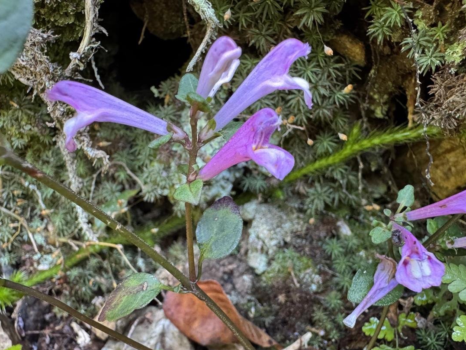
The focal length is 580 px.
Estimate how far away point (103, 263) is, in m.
0.14
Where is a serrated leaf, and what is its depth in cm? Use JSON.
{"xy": [130, 296], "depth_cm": 9.7}
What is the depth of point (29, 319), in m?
0.14
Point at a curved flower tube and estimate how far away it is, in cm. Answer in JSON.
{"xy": [99, 110], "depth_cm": 9.3}
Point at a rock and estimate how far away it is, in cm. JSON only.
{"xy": [268, 231], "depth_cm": 14.1}
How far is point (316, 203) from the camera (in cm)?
14.0
